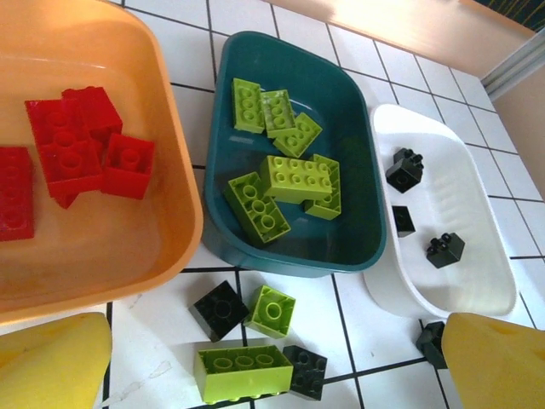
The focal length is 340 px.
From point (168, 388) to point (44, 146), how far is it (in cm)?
18.1

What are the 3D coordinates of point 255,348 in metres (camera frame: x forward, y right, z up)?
(0.258, -0.012, -0.110)

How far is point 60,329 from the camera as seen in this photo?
0.080 meters

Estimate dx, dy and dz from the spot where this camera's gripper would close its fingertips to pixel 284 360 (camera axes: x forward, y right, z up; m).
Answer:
(0.153, 0.009, -0.079)

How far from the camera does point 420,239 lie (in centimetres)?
40.6

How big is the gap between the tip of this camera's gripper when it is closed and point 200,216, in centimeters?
14.4

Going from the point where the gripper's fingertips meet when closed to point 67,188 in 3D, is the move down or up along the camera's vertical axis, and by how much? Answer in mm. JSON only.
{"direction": "up", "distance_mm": 46}

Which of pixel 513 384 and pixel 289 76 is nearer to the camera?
pixel 513 384

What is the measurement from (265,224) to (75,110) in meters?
0.172

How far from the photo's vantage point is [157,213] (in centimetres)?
27.7

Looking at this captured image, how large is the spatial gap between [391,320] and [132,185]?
27.5cm

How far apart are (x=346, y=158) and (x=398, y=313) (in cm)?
16.8

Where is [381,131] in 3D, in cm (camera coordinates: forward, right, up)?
(42.9, 14.0, 9.5)

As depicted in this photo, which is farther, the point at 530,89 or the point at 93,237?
the point at 530,89

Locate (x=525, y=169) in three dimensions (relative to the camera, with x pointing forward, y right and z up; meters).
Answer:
(0.620, 0.474, 0.068)

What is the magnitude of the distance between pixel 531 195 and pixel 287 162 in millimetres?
524

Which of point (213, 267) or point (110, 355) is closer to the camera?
point (110, 355)

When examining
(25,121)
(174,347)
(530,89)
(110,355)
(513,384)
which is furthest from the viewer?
(530,89)

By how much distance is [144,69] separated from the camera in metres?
0.294

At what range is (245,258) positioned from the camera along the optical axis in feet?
0.825

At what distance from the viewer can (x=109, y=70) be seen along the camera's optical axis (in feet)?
1.030

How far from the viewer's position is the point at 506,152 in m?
0.616

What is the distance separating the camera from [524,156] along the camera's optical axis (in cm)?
68.2

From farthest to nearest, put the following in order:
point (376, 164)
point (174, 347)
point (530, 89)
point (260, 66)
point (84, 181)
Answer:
point (530, 89), point (260, 66), point (376, 164), point (174, 347), point (84, 181)

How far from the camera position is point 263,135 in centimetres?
36.9

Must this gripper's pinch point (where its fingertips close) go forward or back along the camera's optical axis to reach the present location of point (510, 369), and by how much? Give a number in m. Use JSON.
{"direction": "back", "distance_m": 0.024}

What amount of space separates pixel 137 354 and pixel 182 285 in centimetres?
5.8
